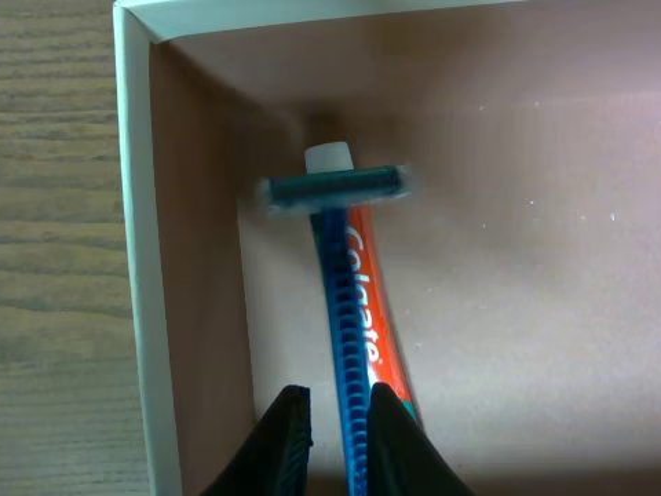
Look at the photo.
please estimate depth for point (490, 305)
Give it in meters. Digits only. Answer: 0.171
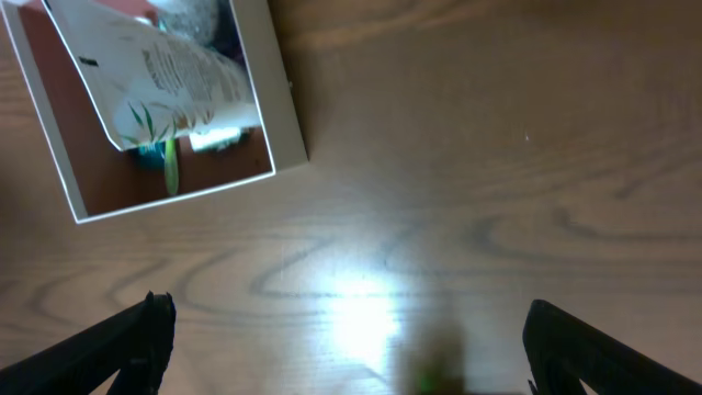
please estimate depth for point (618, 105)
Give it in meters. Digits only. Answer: 0.301
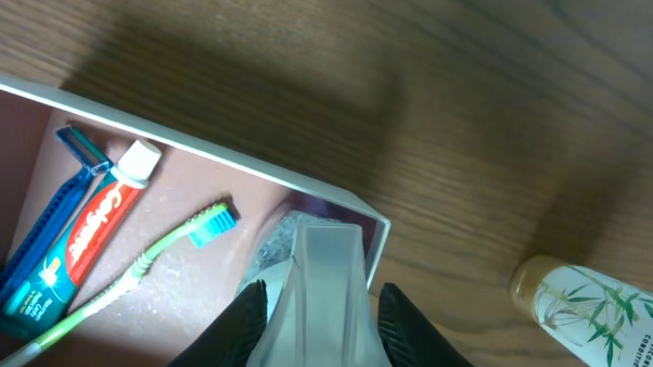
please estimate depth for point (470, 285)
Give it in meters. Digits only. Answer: 0.255
